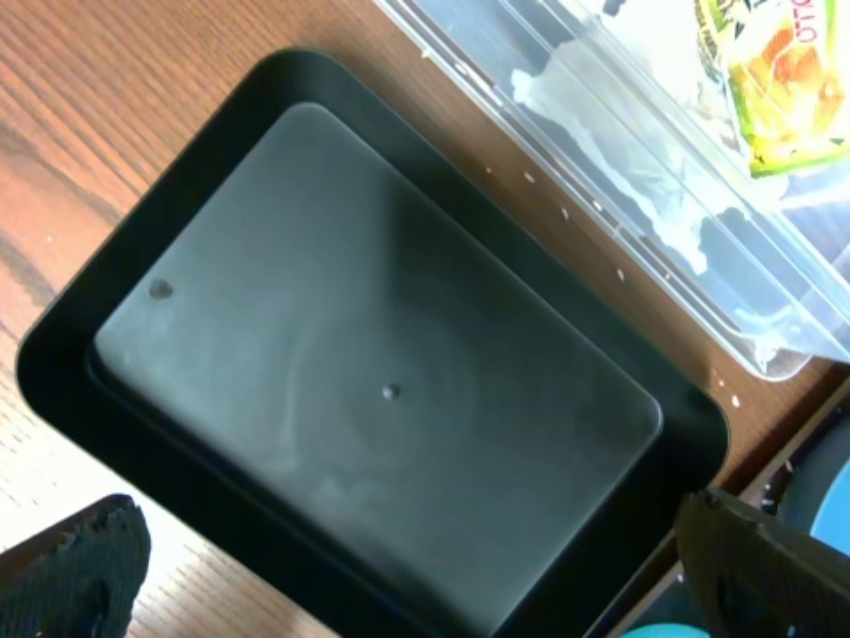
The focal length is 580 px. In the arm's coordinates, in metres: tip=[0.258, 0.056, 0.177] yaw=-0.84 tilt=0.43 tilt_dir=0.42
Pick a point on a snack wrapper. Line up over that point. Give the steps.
Snack wrapper: at (780, 45)
Going straight down, the gripper lands at: (351, 369)
Error right in the image ≈ 0.176 m
Error up in the image ≈ 0.144 m
Image right, in the arm's axes = (cos(yaw), sin(yaw)) = (cos(-0.84), sin(-0.84)) = (0.667, -0.745)
Image up, in the arm's axes = (-sin(yaw), cos(yaw)) = (0.745, 0.667)
Move = error right · image right + error up · image up = 0.176 · (0.667, -0.745) + 0.144 · (0.745, 0.667) = (0.225, -0.035) m
New position = tip + move = (0.258, 0.056) + (0.225, -0.035) = (0.483, 0.021) m
Length of the move = √(0.225² + (-0.035)²) = 0.228 m
Already lined up (within 0.02 m)? 0.228 ≥ 0.02, so no
